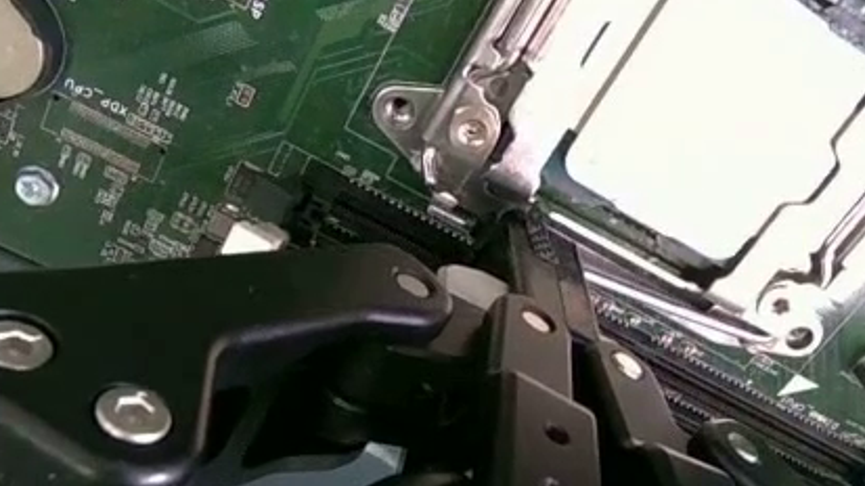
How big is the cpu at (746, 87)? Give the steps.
Real size ≈ 4.4 cm
Edges: (653, 227), (801, 6)
Apparent size = √((801 − 653)² + (227 − 6)²) = 266 px
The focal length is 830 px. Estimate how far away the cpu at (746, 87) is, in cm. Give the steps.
Distance = focal length × real size / apparent size = 830 × 4.4 / 266 = 13.7 cm
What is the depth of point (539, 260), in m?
0.142
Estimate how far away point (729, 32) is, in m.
0.135
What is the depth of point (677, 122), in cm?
14.3
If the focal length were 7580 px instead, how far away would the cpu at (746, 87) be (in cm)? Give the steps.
Distance = focal length × real size / apparent size = 7580 × 4.4 / 266 = 125.4 cm
